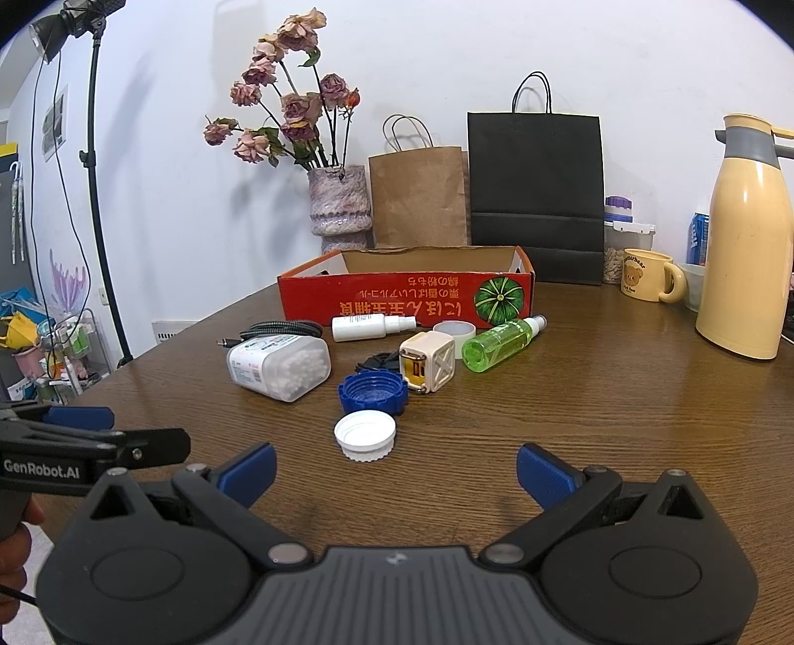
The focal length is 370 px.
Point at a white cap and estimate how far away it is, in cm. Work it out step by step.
Position in the image: (365, 433)
Edge pixels: (335, 435), (394, 435)
Apparent size = 394 - 335 = 59 px
Real size ~ 4.0 cm
Depth = focal length * real size / apparent size = 370 * 4.0 / 59 = 25.1 cm
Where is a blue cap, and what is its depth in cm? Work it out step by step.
Position in the image: (381, 390)
Edge pixels: (338, 392), (407, 392)
Apparent size = 407 - 338 = 69 px
Real size ~ 5.3 cm
Depth = focal length * real size / apparent size = 370 * 5.3 / 69 = 28.4 cm
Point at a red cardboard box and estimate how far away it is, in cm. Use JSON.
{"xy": [481, 285], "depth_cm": 41.2}
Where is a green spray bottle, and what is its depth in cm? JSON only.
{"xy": [502, 341], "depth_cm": 33.7}
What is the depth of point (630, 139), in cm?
55.7
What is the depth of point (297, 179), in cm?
81.9
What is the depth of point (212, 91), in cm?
75.4
